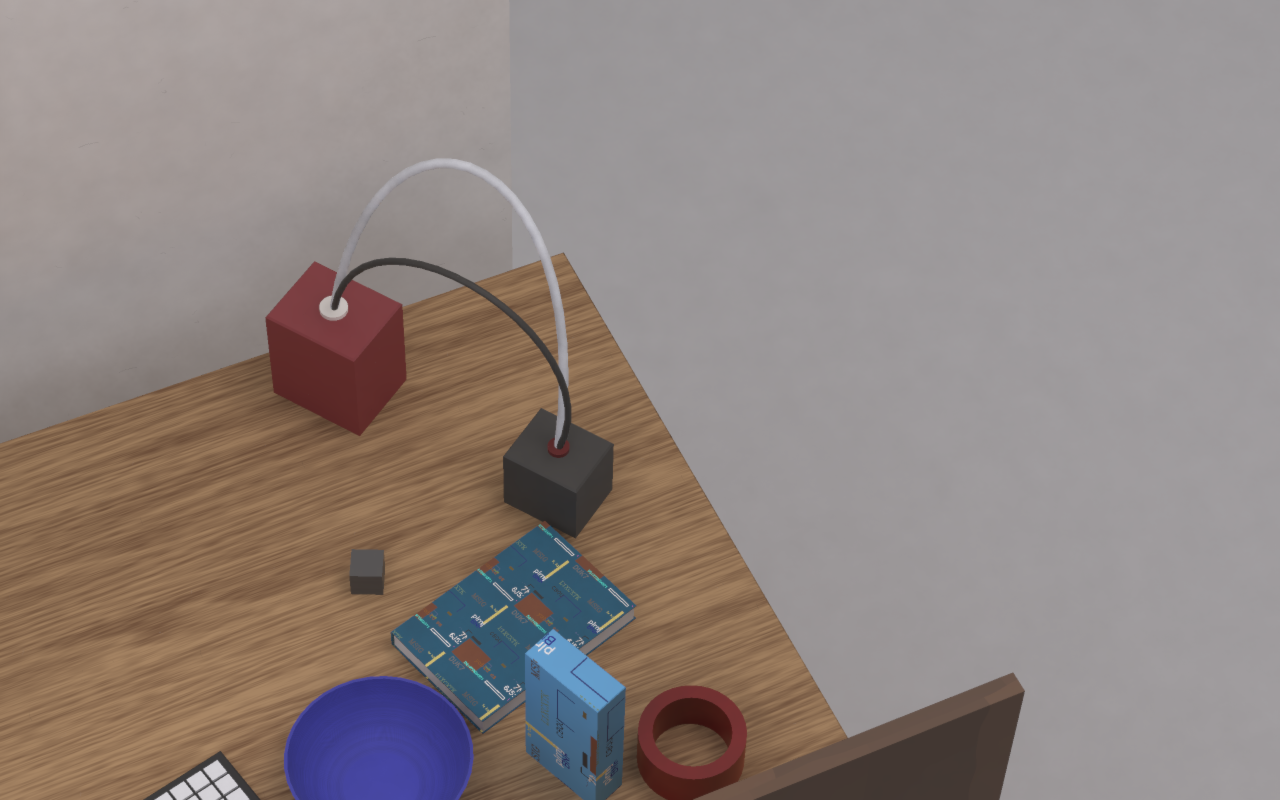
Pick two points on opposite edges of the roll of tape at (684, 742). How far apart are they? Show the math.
True span ≈ 10.3 cm
Opposite edges: (637, 742), (745, 742)
Span in pixels = 745 − 637 = 108 px
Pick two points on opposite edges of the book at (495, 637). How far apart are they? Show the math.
True span ≈ 20.4 cm
Opposite edges: (433, 685), (592, 565)
Span in pixels = √((592 − 433)² + (685 − 565)²) = 199 px
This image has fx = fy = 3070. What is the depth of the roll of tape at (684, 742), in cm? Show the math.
Distance from the camera = focal length × true span / span in pixels = 3070 × 10.3 / 108 = 292.8 cm
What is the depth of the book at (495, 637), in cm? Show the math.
Distance from the camera = focal length × true span / span in pixels = 3070 × 20.4 / 199 = 314.7 cm
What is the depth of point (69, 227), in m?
3.216
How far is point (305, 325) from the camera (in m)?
3.101
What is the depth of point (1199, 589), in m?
3.853
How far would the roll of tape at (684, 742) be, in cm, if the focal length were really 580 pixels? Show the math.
Distance from the camera = focal length × true span / span in pixels = 580 × 10.3 / 108 = 55.3 cm
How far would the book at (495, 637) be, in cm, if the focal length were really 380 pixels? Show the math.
Distance from the camera = focal length × true span / span in pixels = 380 × 20.4 / 199 = 39.0 cm
